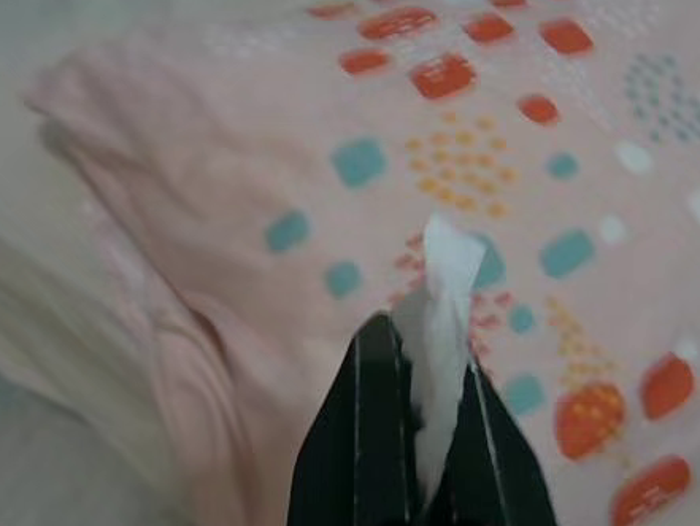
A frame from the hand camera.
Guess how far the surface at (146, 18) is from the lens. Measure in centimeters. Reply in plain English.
The surface at (146, 18) has a depth from the camera of 54.5 centimeters.

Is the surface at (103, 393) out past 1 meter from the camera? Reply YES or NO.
NO

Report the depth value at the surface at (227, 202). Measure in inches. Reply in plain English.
Seen from the camera, the surface at (227, 202) lies at a depth of 12.4 inches.

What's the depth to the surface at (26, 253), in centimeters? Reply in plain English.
From the viewpoint of this photo, the surface at (26, 253) is 42.6 centimeters away.

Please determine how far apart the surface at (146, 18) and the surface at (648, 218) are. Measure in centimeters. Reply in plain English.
The straight-line distance between the surface at (146, 18) and the surface at (648, 218) is 44.3 centimeters.

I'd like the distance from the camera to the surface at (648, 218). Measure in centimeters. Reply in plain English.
From the lens, the surface at (648, 218) is about 29.9 centimeters away.

